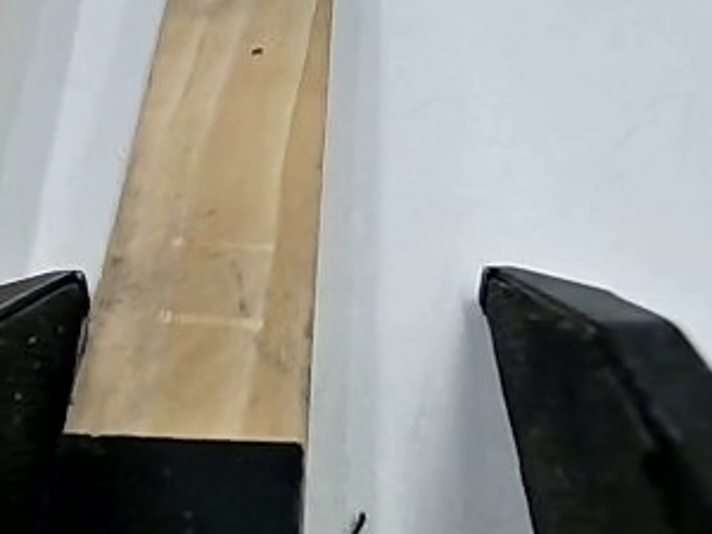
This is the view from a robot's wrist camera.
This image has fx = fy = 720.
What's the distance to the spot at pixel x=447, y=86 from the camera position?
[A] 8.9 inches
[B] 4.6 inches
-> [B]
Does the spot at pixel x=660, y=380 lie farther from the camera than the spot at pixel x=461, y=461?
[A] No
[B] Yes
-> [A]
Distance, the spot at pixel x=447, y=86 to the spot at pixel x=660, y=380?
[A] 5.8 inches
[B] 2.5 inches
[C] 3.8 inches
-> [B]
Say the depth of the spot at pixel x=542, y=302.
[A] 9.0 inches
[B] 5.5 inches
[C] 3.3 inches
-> [C]
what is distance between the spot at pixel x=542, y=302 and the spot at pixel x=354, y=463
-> 1.2 inches
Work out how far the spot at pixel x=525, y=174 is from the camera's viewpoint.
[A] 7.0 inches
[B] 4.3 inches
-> [B]
